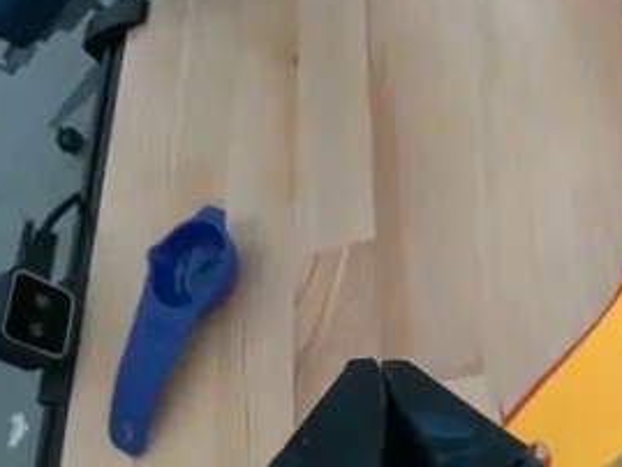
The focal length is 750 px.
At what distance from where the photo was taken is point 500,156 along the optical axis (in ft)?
1.163

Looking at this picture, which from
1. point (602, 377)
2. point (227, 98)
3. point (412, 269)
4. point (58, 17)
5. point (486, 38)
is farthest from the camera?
point (58, 17)

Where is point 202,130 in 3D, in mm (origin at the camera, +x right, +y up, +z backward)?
(-68, 64, -475)

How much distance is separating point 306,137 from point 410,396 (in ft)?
1.122

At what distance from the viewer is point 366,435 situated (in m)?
0.079

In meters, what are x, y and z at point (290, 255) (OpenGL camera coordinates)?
(-0.011, -0.012, -0.392)

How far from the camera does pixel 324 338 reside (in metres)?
0.358

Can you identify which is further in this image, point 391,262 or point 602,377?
point 391,262

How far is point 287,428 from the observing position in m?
0.346

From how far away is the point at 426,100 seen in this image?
15.47 inches

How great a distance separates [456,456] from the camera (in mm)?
74

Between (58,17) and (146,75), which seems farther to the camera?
(58,17)

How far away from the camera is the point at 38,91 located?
2.242m

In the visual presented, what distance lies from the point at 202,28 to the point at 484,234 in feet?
0.915

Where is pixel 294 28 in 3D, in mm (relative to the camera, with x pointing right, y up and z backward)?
(-10, 128, -473)

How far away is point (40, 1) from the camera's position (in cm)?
140.0

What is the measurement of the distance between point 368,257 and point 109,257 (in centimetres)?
18.2

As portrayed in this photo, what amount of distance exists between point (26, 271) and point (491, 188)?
266mm

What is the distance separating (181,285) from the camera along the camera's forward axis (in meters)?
0.405

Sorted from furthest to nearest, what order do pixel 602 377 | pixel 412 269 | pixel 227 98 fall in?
pixel 227 98 → pixel 412 269 → pixel 602 377

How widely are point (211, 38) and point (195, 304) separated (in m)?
0.212

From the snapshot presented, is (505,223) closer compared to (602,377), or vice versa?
(602,377)

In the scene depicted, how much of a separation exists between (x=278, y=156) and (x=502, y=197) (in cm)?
13.9
